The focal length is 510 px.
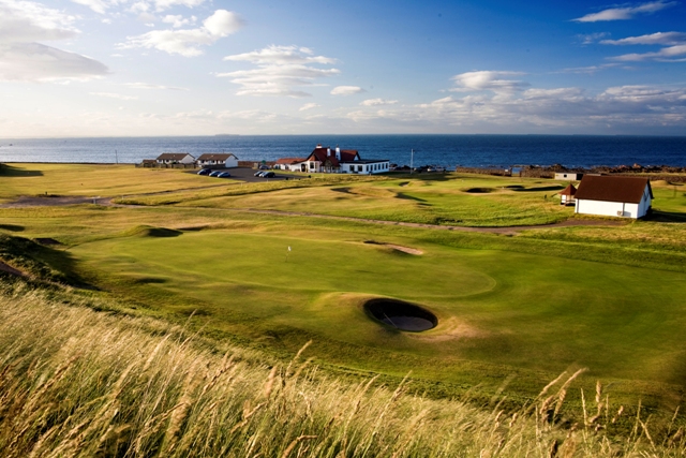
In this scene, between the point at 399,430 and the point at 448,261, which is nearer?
the point at 399,430

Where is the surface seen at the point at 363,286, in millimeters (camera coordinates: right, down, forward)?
(1030, 2852, 25109)

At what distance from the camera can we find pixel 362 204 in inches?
2491

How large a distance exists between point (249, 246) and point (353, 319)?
54.1 feet

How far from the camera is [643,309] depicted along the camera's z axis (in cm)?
2236

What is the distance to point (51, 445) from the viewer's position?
14.8 feet

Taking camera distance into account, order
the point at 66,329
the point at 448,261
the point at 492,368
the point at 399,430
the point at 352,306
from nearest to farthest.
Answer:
the point at 399,430, the point at 66,329, the point at 492,368, the point at 352,306, the point at 448,261

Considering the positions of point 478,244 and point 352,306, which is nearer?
point 352,306

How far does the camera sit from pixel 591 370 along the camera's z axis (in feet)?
53.6

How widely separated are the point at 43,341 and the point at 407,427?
4.95 meters

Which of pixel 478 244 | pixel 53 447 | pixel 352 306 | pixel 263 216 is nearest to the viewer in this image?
pixel 53 447

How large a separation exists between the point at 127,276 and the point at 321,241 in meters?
15.0

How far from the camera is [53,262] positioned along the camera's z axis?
1061 inches

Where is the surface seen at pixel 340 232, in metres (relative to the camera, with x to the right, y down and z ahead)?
(-0.24, 0.28, 44.88)

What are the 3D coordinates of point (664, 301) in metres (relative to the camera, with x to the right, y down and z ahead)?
(14.85, 3.37, 23.58)

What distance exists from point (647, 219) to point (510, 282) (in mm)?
33083

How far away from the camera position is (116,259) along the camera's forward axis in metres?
29.4

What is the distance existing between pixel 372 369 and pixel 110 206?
57042 millimetres

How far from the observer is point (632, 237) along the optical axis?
42062 millimetres

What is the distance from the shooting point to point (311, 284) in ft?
81.4

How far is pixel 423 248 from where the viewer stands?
121 feet

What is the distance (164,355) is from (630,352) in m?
16.5

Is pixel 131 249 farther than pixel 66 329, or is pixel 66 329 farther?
pixel 131 249
